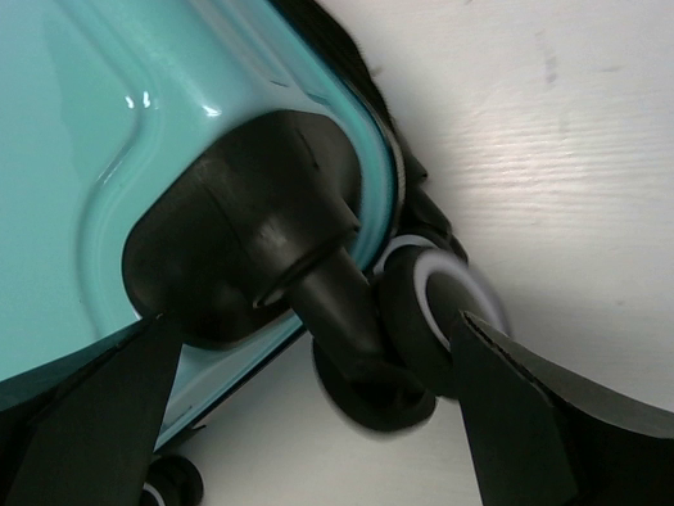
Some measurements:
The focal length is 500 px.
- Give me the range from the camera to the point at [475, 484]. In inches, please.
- 13.2 in
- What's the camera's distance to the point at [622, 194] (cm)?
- 29.7 cm
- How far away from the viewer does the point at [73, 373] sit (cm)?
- 9.3 cm
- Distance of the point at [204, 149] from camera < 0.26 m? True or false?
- true
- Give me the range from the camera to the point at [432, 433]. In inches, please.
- 13.5 in
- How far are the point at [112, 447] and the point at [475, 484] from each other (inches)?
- 11.6 in
